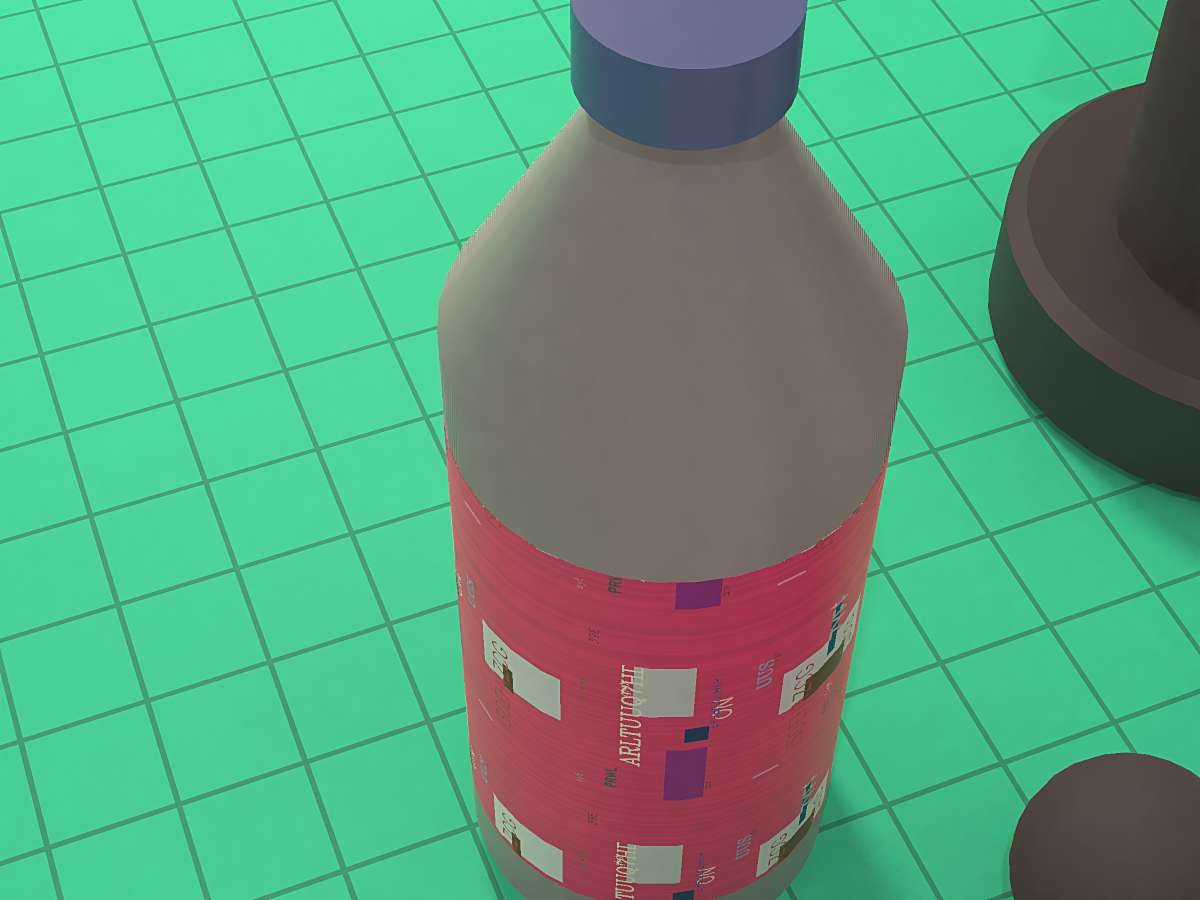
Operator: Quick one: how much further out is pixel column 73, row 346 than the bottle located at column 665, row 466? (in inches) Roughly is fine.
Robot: 8
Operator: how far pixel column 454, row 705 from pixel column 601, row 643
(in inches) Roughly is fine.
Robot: 4
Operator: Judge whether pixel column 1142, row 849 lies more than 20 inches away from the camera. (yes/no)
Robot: No
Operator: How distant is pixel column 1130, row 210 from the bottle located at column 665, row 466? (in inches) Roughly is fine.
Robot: 8
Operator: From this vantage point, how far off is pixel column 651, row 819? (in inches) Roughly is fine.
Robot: 13
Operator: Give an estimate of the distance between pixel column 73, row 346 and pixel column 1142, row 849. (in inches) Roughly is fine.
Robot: 11
